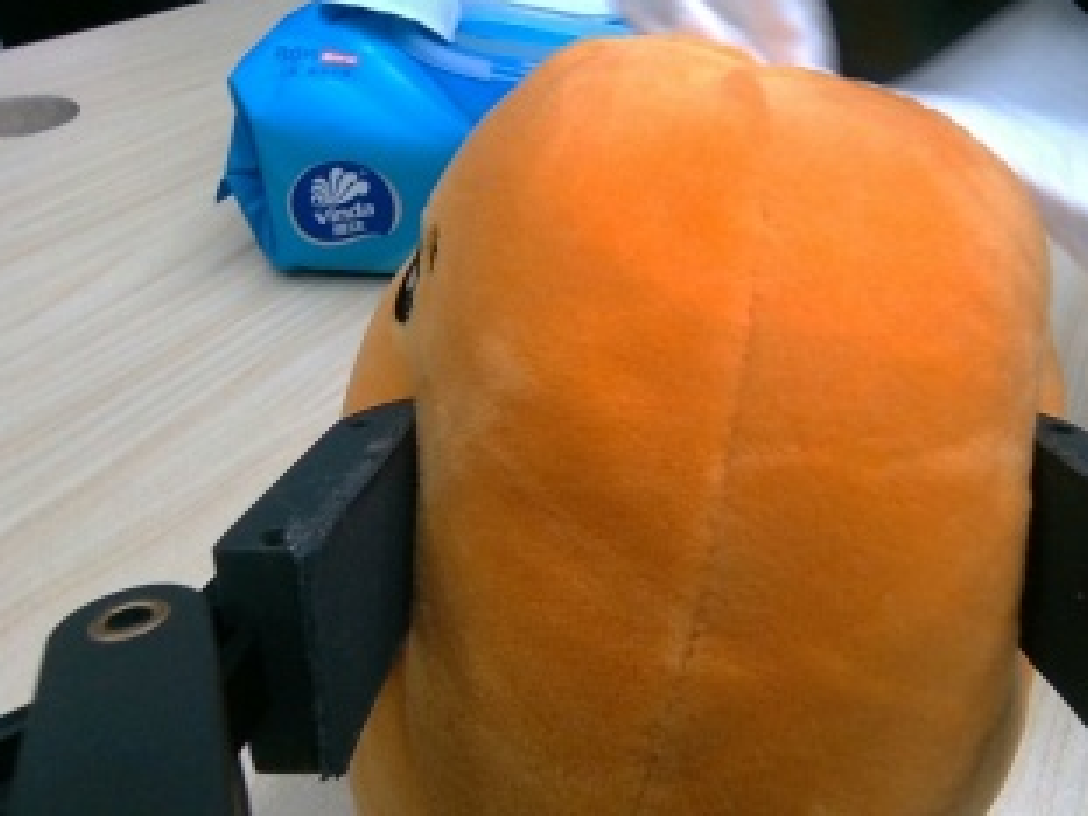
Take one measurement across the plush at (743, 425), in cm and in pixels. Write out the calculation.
Physical span ≈ 6.1 cm
Endpoints: (418, 425), (1033, 425)
Span in pixels = 1033 − 418 = 615 px
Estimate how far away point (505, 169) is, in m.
0.070
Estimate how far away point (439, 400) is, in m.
0.073
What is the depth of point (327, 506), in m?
0.066
